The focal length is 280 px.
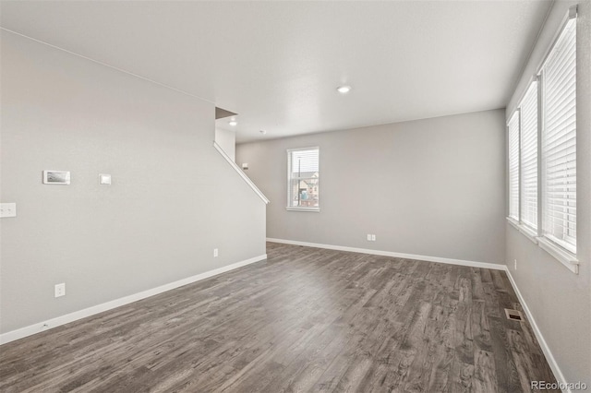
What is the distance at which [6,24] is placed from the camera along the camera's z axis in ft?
7.47

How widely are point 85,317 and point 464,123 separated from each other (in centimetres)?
584

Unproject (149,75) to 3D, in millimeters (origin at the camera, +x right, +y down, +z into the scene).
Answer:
(-1698, -1409, 3260)

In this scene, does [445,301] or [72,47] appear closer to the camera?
[72,47]

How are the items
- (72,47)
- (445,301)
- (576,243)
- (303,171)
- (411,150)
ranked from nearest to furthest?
(576,243)
(72,47)
(445,301)
(411,150)
(303,171)

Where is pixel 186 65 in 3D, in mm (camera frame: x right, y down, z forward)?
(-1180, -1419, 3029)

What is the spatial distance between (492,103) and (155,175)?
4.87 m

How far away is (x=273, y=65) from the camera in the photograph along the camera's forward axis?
3014mm

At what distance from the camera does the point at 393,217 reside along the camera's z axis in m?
5.41

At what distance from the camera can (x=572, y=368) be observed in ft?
5.30

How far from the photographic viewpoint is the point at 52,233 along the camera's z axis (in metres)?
2.58

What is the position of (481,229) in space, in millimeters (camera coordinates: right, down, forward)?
(3058, 539, 4617)

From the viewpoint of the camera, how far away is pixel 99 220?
2916 millimetres

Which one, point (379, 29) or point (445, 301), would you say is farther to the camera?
point (445, 301)

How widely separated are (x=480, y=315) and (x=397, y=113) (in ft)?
10.6

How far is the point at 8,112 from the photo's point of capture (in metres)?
2.33

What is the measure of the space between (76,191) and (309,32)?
8.74ft

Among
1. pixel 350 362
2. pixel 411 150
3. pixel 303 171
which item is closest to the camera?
pixel 350 362

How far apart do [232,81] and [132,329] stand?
2869 mm

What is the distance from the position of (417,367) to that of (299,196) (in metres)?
5.03

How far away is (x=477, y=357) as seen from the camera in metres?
2.12

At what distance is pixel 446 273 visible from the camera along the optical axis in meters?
4.30

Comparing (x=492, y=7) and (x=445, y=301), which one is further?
(x=445, y=301)
